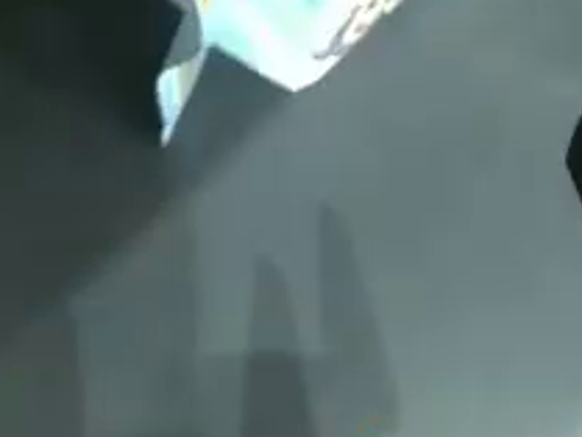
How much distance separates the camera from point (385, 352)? Approx. 26.6cm
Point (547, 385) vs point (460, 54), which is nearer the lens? Point (547, 385)
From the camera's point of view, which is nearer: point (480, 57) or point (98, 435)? Point (98, 435)
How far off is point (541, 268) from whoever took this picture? Approx. 27.5cm
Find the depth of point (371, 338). Approx. 26.8cm
